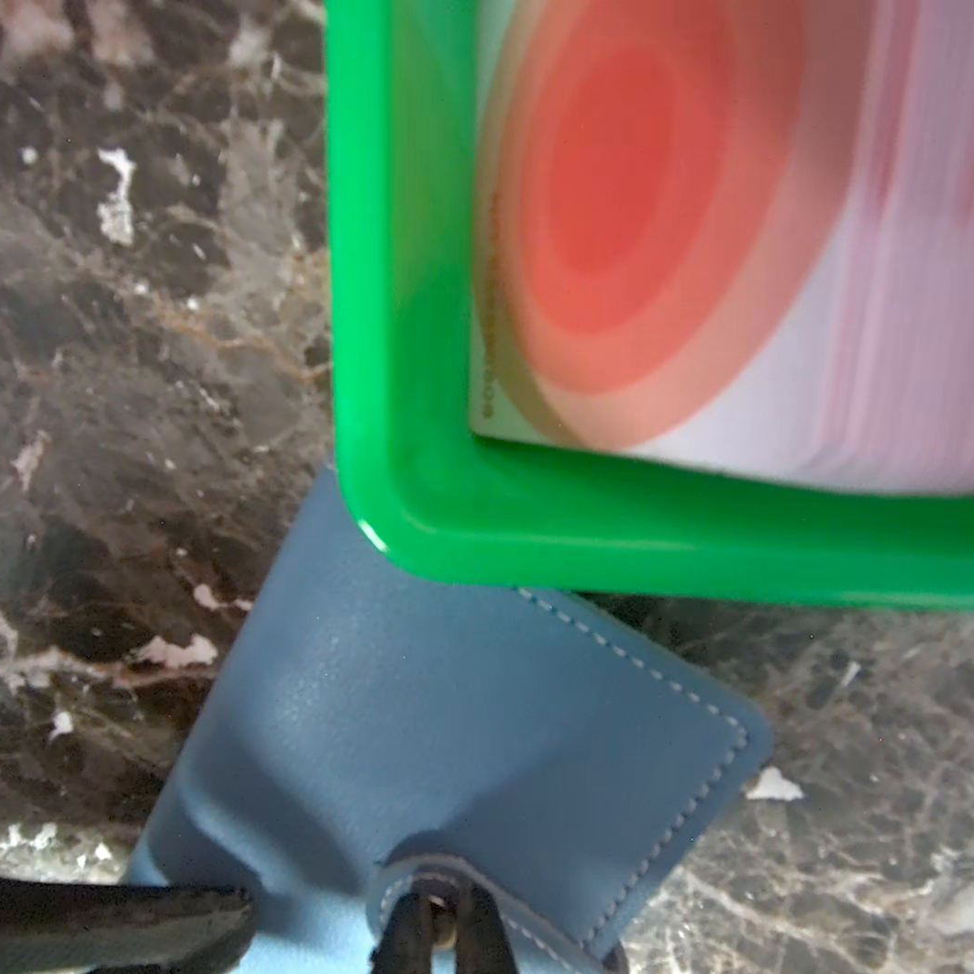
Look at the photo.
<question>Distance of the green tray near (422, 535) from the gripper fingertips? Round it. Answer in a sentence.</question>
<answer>The green tray near (422, 535) is located 6 centimetres from the end effector's fingertips.</answer>
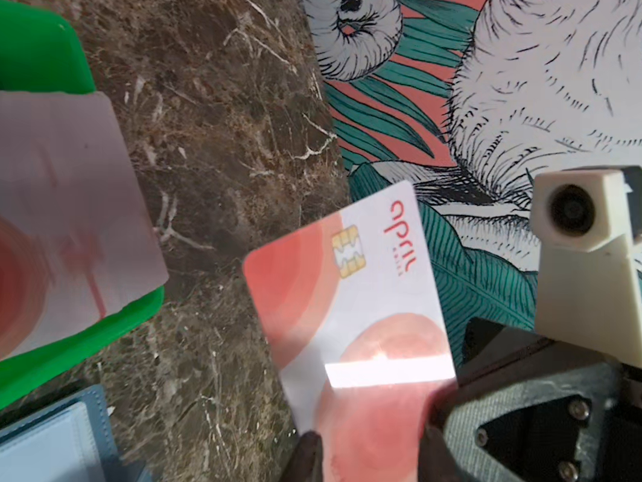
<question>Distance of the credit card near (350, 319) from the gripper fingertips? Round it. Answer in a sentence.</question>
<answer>The credit card near (350, 319) is located 3 centimetres from the end effector's fingertips.</answer>
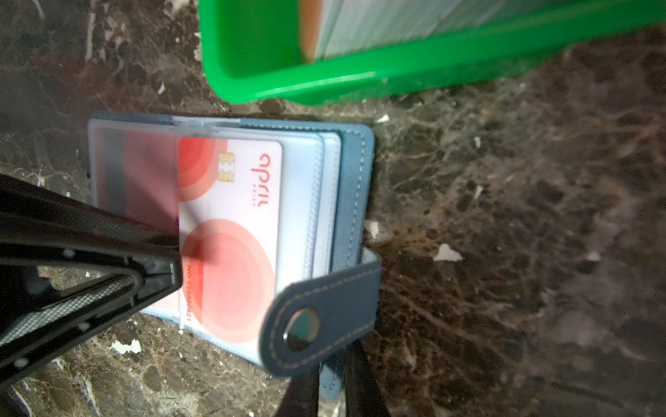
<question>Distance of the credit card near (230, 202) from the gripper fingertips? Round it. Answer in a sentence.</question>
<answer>The credit card near (230, 202) is located 7 centimetres from the end effector's fingertips.</answer>
